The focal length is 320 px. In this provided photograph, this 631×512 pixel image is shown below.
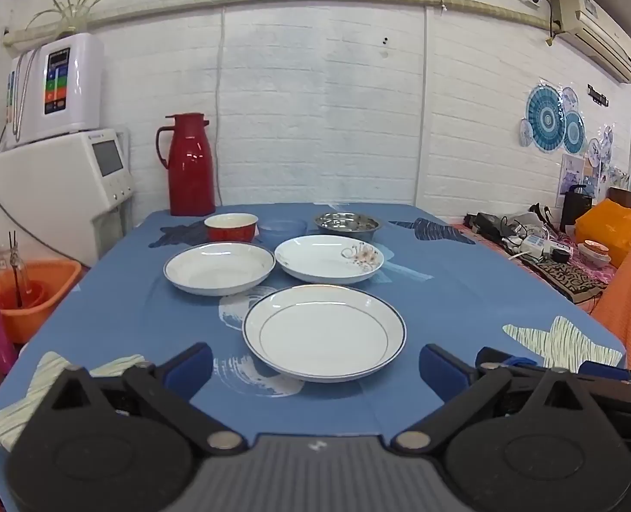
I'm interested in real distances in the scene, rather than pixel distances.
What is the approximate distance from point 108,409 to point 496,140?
4.574 ft

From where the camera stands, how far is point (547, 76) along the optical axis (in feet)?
3.351

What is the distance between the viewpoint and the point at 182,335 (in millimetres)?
366

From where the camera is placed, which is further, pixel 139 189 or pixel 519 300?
pixel 139 189

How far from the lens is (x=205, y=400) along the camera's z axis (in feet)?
0.900

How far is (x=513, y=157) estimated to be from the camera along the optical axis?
1140mm

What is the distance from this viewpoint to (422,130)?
40.75 inches

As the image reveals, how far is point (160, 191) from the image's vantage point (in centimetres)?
93.8

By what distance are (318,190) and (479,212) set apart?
0.624m

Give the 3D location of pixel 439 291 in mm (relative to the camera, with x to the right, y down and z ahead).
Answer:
(200, 57, 494)

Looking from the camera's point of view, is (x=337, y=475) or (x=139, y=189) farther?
(x=139, y=189)

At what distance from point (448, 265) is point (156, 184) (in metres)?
0.871

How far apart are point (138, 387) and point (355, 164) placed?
1040mm

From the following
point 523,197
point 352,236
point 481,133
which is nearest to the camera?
point 352,236

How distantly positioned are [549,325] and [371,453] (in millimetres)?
496

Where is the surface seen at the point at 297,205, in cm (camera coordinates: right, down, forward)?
(-5.6, -16.0, 101.1)

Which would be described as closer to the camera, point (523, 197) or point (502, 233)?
point (502, 233)

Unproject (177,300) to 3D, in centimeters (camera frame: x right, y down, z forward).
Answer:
(-20.1, 6.4, 43.8)

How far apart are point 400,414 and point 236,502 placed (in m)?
0.265

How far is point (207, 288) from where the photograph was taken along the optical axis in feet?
1.398

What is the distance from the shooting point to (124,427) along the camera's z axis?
0.180 ft

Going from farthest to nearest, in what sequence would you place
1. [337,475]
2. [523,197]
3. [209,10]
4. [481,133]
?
[523,197] > [481,133] > [209,10] > [337,475]

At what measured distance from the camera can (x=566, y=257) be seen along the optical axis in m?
0.892
